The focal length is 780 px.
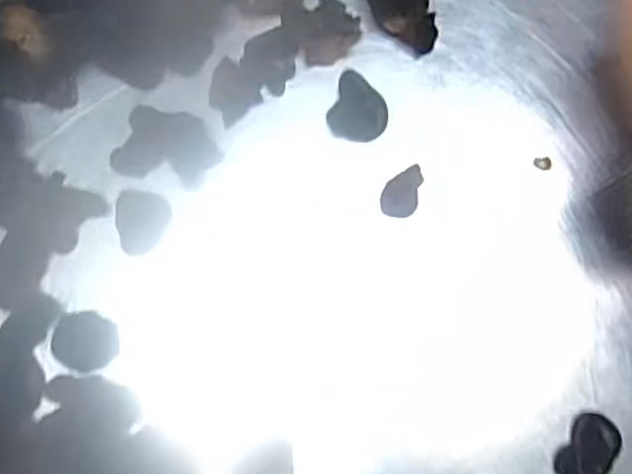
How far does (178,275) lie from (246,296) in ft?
0.127

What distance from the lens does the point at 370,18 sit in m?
0.428

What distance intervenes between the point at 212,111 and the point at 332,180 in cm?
7.5

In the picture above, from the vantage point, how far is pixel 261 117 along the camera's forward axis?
429 mm

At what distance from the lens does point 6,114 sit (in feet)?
1.366

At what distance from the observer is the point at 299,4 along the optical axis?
0.424 metres

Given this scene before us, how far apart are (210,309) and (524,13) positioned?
0.236 m

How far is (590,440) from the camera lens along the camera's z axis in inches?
15.62

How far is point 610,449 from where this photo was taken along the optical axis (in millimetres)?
393

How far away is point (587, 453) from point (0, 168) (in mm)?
338

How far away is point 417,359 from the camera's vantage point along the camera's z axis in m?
0.418

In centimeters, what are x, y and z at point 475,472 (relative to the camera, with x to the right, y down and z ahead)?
(8.1, 11.9, 40.5)

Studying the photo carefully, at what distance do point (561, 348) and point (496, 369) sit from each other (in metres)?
0.035

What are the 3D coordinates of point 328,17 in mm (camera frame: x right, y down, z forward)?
(7, -122, 427)

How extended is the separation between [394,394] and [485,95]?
0.552 feet

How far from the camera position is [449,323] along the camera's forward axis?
0.418 m

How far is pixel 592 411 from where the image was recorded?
1.315 feet

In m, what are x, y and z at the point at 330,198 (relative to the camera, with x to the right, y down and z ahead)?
(0.008, -0.022, 0.431)
